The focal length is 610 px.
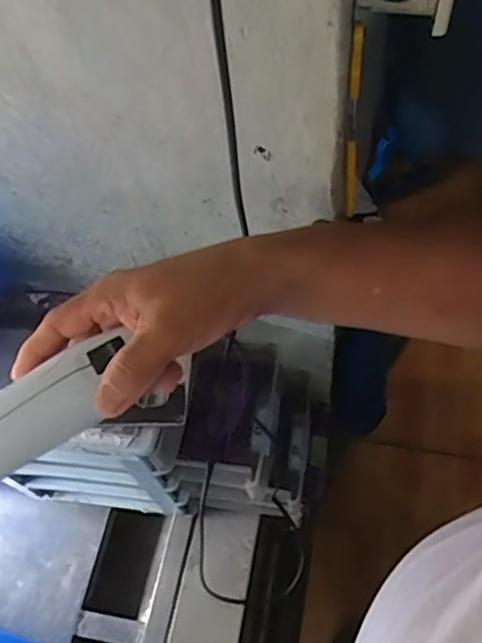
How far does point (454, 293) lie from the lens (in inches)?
14.13

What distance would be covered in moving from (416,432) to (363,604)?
0.350 meters

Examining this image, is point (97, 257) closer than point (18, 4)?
No

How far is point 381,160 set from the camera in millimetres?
1426

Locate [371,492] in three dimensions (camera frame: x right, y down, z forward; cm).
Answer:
(25.5, 32.9, 120.1)

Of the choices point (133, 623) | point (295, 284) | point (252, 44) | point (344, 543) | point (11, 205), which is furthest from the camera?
point (344, 543)

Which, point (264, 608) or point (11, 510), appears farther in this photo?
point (264, 608)

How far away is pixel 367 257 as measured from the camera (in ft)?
1.162

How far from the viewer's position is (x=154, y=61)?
35.0cm

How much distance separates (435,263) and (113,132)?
22.8 centimetres

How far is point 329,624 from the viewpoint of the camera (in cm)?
117.0

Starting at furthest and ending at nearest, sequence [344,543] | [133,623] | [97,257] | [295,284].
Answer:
[344,543], [133,623], [97,257], [295,284]

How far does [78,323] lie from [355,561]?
99.0 cm

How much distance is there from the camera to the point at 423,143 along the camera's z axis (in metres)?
1.479

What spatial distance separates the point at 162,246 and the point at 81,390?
200 millimetres

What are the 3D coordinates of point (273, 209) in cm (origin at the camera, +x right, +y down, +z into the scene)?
(2.5, -8.4, 45.2)

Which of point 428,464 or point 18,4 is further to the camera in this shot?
point 428,464

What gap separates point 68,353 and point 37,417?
0.124 ft

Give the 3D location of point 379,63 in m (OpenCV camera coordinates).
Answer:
(0.272, -0.507, 1.146)

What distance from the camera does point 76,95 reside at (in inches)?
15.23

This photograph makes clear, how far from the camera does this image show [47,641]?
703mm

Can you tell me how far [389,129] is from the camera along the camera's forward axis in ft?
4.478

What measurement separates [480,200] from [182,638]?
4.295 feet
